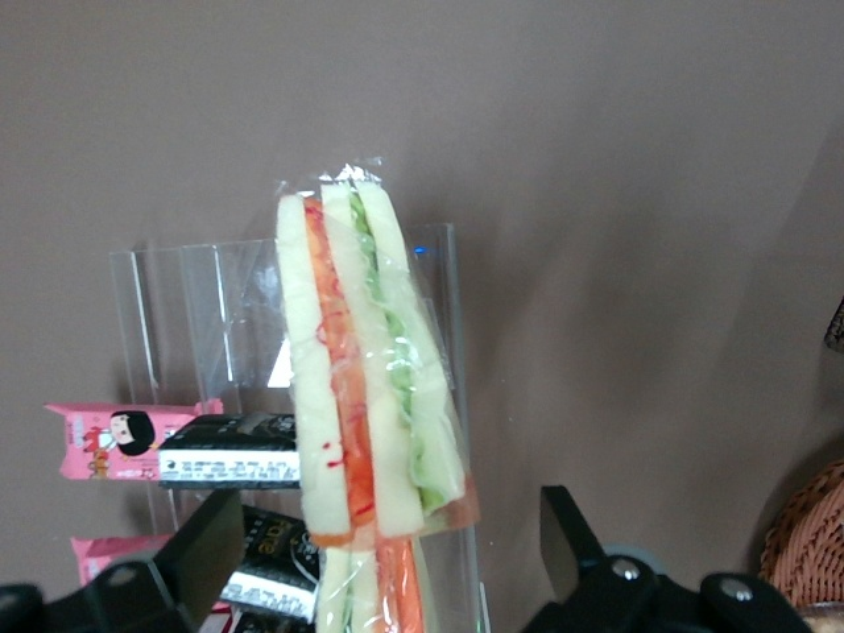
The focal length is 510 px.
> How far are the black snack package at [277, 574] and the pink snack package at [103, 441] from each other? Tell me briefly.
About 16.4 centimetres apart.
